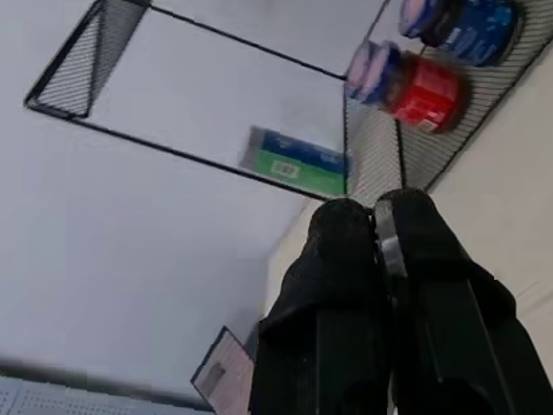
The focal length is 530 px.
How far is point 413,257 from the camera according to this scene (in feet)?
0.230

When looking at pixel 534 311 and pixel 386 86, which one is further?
pixel 386 86

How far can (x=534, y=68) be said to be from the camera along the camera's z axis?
35.7 centimetres

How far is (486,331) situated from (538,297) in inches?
10.60

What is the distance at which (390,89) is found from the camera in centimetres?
42.5

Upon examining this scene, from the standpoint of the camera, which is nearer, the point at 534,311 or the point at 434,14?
the point at 534,311

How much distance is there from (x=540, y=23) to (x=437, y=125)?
11.3 centimetres

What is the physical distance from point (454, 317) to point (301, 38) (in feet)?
1.949

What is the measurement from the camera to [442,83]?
41.9cm

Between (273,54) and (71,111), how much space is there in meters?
0.287

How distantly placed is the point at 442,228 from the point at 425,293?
1.6 cm

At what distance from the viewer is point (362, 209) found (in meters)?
0.093

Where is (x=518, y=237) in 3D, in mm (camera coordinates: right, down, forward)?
(155, 19, 327)

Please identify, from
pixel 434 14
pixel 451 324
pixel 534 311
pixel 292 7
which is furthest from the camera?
pixel 292 7

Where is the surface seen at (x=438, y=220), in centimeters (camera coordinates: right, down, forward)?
(2.5, 0.2, 8.1)

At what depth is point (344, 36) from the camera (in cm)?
60.7

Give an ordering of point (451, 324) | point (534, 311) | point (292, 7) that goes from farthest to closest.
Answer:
point (292, 7) → point (534, 311) → point (451, 324)

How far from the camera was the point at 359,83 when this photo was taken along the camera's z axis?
0.474 m

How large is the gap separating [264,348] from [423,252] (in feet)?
0.081

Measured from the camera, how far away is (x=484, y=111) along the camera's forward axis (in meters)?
0.401

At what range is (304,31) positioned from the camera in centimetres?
60.9

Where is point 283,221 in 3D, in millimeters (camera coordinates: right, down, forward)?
(14, 23, 881)

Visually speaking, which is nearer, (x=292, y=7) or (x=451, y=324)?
(x=451, y=324)
